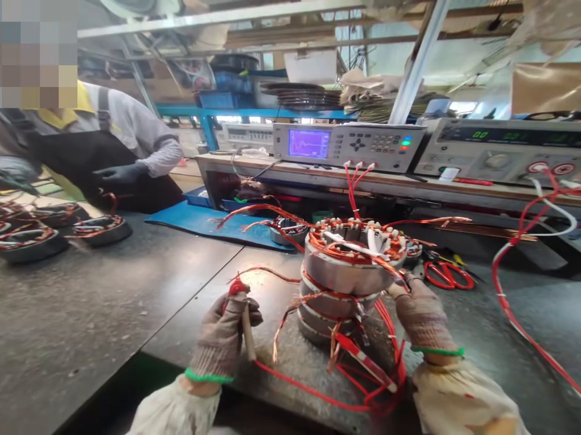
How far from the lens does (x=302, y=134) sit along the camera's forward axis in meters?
0.53

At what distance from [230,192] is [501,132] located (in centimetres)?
81.0

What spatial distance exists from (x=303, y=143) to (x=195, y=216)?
1.776 feet

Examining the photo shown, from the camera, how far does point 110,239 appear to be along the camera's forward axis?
0.62m

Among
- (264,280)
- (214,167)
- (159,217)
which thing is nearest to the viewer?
(264,280)

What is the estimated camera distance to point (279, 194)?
0.90m

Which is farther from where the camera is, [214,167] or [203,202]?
[203,202]

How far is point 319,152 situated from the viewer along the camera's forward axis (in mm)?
545

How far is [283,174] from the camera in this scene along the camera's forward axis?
1.956 feet

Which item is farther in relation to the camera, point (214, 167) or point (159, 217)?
point (159, 217)

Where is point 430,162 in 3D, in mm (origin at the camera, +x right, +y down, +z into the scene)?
(360, -186, 467)

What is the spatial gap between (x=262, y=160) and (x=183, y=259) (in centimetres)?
46.4

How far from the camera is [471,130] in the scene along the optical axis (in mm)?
408

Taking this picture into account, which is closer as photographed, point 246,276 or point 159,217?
point 246,276

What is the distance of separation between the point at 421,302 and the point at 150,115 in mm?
1067

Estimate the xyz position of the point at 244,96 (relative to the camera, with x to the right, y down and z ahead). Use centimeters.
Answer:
(-33.2, -116.3, 139.9)

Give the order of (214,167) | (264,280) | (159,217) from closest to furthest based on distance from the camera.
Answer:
(264,280) → (214,167) → (159,217)

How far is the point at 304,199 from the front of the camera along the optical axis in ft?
2.93

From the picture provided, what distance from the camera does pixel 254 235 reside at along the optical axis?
61.5cm

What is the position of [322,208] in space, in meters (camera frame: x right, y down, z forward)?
(0.143, -0.052, 0.841)

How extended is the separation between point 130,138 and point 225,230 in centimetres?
57.7

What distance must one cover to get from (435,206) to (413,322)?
34.3 centimetres

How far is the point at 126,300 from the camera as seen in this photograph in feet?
1.43
